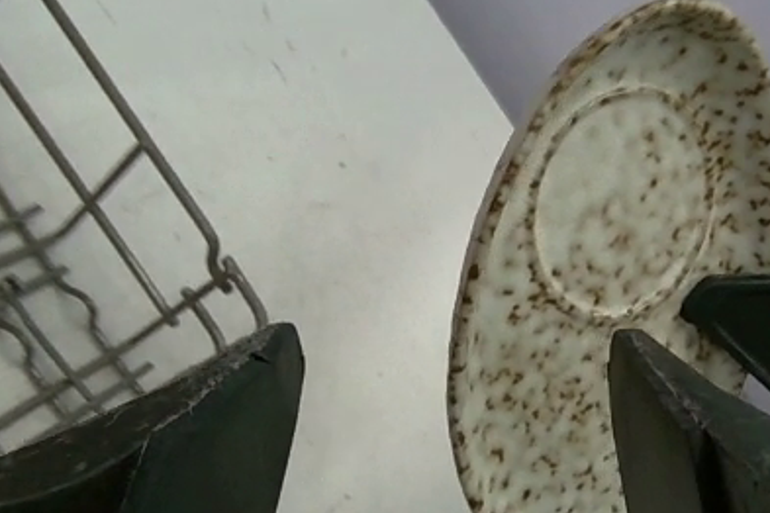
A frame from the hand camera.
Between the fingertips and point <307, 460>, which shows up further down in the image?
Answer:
point <307, 460>
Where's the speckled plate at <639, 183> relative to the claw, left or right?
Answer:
right
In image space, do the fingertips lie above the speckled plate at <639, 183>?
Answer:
no
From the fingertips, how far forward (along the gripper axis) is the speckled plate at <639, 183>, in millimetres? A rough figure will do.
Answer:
roughly 72 mm
